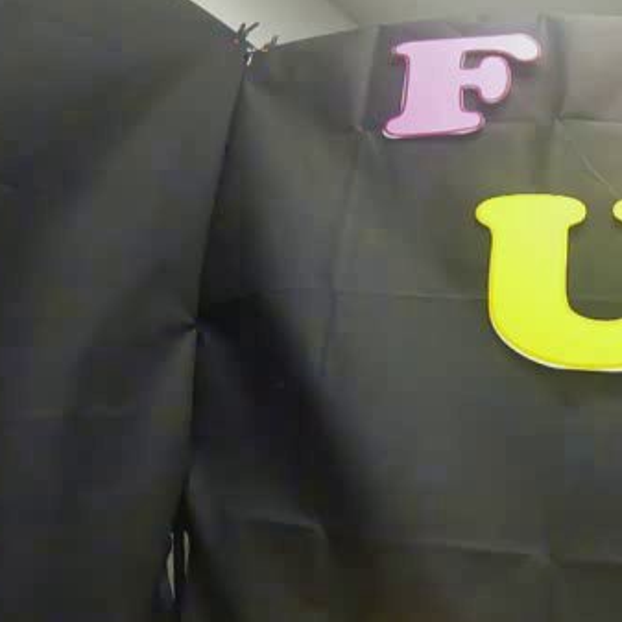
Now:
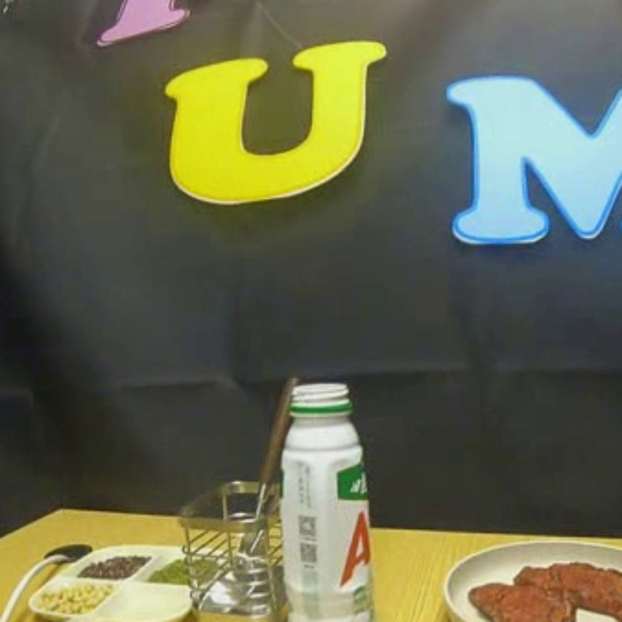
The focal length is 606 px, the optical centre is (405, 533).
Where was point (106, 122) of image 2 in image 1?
[407, 236]
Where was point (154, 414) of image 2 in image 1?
[463, 571]
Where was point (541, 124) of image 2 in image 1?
out of view
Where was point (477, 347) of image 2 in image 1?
out of view
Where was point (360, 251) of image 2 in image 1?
out of view
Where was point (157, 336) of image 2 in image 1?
[477, 495]
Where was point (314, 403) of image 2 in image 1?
out of view
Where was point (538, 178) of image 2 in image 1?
out of view
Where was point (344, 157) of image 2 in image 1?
out of view
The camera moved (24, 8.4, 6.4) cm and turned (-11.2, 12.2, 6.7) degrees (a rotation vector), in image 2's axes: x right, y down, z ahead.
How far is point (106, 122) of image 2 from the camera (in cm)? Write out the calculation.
Same point in image 1: (407, 236)
Lens distortion: too large to triangulate
Depth by eye ≈ 62.0 cm
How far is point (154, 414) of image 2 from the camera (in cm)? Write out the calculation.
Same point in image 1: (463, 571)
Lens distortion: too large to triangulate
Depth by eye ≈ 75.5 cm
